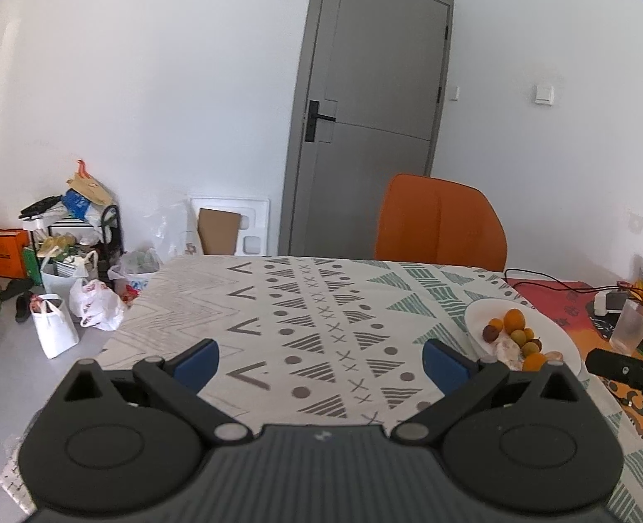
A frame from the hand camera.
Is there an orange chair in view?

yes

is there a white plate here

yes

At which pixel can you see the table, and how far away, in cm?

(284, 315), 41cm

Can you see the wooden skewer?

no

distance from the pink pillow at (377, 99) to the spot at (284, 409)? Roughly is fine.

not in this picture

